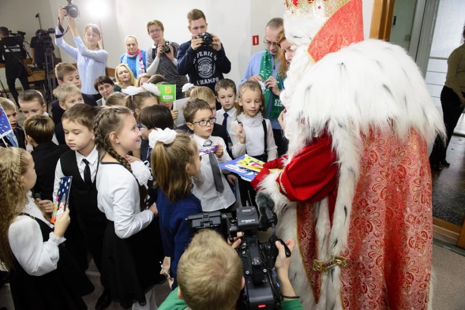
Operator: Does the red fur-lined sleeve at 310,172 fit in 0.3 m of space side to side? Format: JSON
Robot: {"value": true}
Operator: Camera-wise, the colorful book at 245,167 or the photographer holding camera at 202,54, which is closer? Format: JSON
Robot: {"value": "colorful book"}
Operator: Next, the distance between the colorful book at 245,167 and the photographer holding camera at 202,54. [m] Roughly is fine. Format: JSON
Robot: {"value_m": 1.8}
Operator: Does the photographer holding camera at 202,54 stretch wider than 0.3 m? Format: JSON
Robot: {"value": true}
